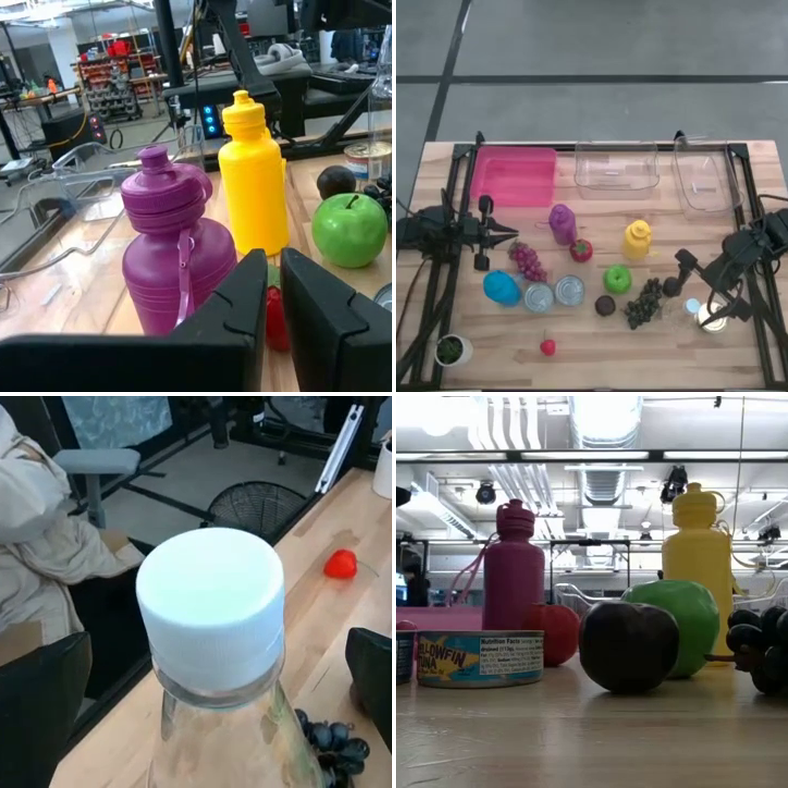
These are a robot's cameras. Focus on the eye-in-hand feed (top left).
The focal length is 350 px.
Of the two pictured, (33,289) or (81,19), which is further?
(81,19)

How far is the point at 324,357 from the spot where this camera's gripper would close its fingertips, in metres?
0.044

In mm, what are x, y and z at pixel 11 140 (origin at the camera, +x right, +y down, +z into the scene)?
(-2383, -717, 4930)

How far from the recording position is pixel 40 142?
530.9 centimetres

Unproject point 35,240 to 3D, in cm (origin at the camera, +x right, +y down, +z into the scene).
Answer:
(-24.7, 7.1, 58.1)

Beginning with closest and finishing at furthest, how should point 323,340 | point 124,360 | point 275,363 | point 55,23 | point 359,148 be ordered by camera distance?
point 124,360, point 323,340, point 275,363, point 359,148, point 55,23

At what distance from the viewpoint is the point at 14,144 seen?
5.019m

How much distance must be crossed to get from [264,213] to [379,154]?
20.1 cm

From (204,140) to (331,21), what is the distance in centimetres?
63.6

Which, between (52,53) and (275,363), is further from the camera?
(52,53)

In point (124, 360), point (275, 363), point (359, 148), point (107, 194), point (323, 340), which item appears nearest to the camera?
point (124, 360)

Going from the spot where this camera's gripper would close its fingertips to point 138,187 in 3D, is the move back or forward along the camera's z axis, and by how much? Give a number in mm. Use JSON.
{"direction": "forward", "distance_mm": 88}

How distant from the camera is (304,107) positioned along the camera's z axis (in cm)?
102.4

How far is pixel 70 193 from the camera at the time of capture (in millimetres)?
671

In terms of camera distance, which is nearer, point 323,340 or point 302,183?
point 323,340

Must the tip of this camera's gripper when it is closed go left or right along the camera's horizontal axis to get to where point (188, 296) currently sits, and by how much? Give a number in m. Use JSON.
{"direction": "left", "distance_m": 0.028}

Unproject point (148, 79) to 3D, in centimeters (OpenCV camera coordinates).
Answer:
(-62.7, -159.8, 494.2)

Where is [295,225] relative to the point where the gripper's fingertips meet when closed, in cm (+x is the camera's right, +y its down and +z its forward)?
(11.7, 2.2, 37.7)

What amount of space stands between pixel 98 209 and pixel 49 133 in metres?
4.528

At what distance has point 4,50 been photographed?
4925 mm

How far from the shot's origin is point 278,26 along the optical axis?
1120mm

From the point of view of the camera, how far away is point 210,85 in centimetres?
107.5

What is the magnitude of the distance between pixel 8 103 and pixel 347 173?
16.499 feet

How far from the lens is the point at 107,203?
26.01 inches

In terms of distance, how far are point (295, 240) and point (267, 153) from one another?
13.7 cm

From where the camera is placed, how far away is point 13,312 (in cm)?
43.9

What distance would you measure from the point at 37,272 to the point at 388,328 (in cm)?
52.7
